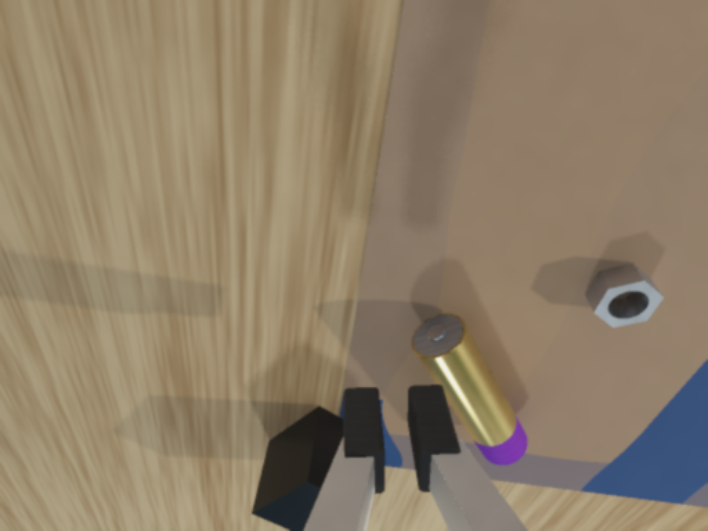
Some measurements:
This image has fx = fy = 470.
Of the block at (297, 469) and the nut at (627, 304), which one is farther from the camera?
The block

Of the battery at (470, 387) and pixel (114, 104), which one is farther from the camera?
The battery at (470, 387)

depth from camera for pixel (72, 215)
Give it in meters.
0.140 meters

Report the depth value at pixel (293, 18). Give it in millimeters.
103 millimeters

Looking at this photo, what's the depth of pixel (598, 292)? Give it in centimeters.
13.6 centimeters

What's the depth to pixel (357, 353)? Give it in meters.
0.167 meters

